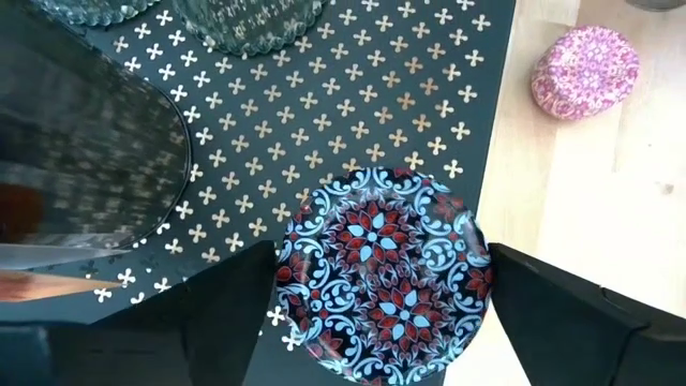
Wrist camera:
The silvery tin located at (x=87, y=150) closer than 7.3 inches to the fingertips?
Yes

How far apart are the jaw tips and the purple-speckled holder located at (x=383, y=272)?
Around 1.4 centimeters

